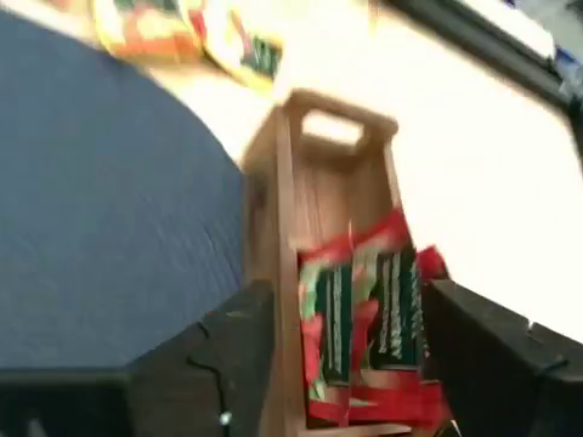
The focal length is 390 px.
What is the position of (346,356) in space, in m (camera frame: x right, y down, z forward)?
(0.022, 0.053, 0.150)

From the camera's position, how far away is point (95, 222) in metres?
0.192

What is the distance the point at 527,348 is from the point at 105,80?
24.2 centimetres

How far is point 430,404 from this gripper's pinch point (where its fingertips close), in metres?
0.062

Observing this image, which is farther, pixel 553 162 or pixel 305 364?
pixel 553 162

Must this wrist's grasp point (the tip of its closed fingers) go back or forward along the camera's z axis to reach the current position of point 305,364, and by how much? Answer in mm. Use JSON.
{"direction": "forward", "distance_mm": 44}

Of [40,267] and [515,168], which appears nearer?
[40,267]

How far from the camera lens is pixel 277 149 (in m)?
0.194

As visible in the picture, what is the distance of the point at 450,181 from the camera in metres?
0.322

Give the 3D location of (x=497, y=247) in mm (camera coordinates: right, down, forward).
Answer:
(170, 23, 311)

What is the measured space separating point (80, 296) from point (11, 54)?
0.451ft

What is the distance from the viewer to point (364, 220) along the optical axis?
230 mm

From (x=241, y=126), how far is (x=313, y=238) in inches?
3.45

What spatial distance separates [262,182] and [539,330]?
6.13 inches

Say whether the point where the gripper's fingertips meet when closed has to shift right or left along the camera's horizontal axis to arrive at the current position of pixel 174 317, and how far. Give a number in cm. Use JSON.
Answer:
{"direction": "left", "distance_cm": 7.2}

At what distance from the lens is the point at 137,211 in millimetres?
202

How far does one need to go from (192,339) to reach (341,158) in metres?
0.194

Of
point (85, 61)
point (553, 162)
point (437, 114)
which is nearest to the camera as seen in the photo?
point (85, 61)

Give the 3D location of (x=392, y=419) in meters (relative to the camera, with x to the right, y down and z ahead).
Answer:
(0.037, 0.074, 0.140)

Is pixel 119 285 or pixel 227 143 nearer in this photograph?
pixel 119 285

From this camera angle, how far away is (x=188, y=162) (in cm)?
22.6

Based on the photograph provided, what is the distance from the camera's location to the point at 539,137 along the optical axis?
42.2 cm

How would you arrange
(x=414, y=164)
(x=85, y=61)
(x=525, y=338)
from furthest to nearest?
(x=414, y=164), (x=85, y=61), (x=525, y=338)

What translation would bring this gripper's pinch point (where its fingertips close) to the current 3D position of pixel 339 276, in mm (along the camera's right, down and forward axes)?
(4, 5, 56)

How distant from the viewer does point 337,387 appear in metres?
0.148

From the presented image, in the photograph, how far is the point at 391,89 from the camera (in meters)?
0.343

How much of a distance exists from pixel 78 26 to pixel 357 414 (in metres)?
0.258
